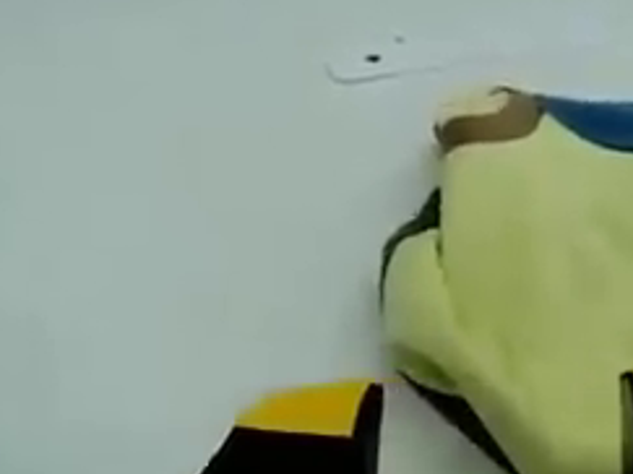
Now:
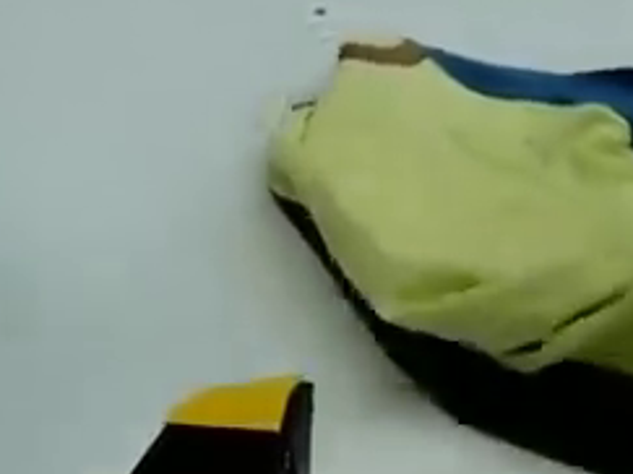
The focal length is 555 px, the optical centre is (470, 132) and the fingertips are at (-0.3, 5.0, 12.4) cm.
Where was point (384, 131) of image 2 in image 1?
[526, 234]
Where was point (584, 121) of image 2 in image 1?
out of view
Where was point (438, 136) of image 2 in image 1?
[588, 225]
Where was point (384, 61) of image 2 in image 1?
[501, 137]
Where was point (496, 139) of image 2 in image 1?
out of view
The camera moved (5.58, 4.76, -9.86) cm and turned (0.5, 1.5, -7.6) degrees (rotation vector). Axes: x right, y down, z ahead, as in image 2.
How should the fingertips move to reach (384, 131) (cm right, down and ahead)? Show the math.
In image 1: (526, 234)
Lens distortion: small
With the camera's turn undone = (526, 234) rotated by (-0.5, -1.5, 7.6) degrees = (497, 244)
Disparity in x = 497 - 384 = 113 px
Pixels from centre = 497 - 470 = 27 px
Depth = (focal length × move right - pixels from centre × move ahead) / disparity = (555 × 5.58 - 27 × (-9.86)) / 113 = (3096.9 - (-266.22)) / 113 = 3363.12 / 113 = 29.8 cm
Right of the camera = (x - centre x) × depth / focal length = (384 - 470) × 29.8 / 555 = -4.6 cm
Down from the camera = (y - centre y) × depth / focal length = (131 - 132) × 29.8 / 555 = -0.1 cm
Offset = (right, down, depth) - fingertips = (-4.6, -0.1, 29.8) - (-0.3, 5.0, 12.4) = (-4.3, -5.1, 17.4) cm
Would the fingertips close on that exact spot? no
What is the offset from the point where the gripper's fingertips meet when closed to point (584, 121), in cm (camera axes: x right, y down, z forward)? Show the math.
In image 1: out of view, so can't triangulate
Depth ≈ 35.1 cm
Right of the camera ≈ 7.4 cm
Down from the camera ≈ -0.7 cm
Offset = (right, down, depth) - fingertips = (7.4, -0.7, 35.1) - (-0.3, 5.0, 12.4) = (7.7, -5.7, 22.7) cm
Would the fingertips close on that exact spot? no
